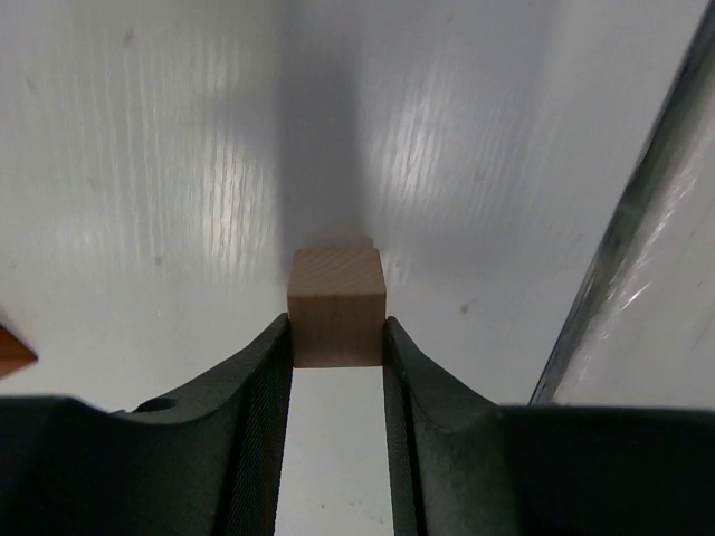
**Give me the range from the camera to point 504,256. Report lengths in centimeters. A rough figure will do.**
17

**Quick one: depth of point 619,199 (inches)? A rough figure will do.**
6

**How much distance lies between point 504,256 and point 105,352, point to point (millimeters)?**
163

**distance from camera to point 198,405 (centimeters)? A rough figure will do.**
7

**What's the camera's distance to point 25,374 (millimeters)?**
178

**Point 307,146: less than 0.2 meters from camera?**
yes

